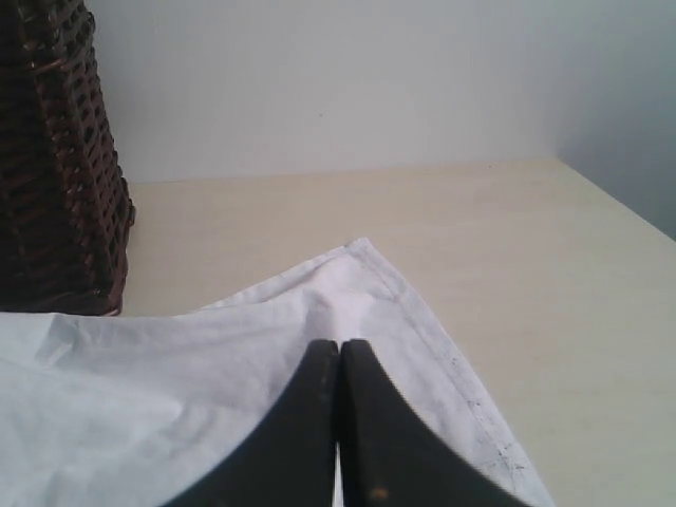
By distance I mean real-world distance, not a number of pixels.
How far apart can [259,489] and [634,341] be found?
1.393ft

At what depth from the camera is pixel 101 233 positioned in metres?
0.41

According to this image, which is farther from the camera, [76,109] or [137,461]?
[76,109]

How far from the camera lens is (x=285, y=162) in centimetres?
68.8

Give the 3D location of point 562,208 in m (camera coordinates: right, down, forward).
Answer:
(0.261, -0.029, 0.607)

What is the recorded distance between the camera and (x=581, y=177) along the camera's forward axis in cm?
68.7

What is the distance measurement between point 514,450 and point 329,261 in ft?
0.80

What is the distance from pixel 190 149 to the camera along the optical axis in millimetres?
661

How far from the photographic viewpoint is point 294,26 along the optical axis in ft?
1.97

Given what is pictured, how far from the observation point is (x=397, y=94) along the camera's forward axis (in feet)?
2.16

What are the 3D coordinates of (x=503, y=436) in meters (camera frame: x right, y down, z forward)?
(0.105, 0.128, 0.330)

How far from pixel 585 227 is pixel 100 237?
0.48 meters

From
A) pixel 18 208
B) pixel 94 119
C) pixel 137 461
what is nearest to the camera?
pixel 137 461

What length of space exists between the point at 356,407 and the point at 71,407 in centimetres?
32.7

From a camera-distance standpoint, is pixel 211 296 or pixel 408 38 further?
pixel 408 38

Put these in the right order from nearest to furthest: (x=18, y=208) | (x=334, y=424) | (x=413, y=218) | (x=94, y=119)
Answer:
(x=334, y=424), (x=18, y=208), (x=94, y=119), (x=413, y=218)

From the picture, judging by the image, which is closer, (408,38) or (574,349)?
(574,349)

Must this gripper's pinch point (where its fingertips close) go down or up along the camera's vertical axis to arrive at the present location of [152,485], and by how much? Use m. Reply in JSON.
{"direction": "down", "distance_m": 0.112}

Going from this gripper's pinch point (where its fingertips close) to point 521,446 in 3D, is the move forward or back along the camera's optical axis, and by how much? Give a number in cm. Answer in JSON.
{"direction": "forward", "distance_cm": 20.5}

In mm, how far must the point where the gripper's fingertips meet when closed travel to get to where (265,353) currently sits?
285

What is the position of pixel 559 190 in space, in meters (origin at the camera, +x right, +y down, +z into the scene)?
(0.276, -0.053, 0.649)

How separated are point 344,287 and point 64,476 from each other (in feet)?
0.82

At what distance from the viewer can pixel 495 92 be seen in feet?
2.21

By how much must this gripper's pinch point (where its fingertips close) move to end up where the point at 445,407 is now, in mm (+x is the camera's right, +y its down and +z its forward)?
(73, 84, 230)

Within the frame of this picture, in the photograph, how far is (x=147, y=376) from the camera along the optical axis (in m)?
0.37

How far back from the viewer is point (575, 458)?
31.8 cm

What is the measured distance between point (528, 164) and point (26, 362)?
62.9cm
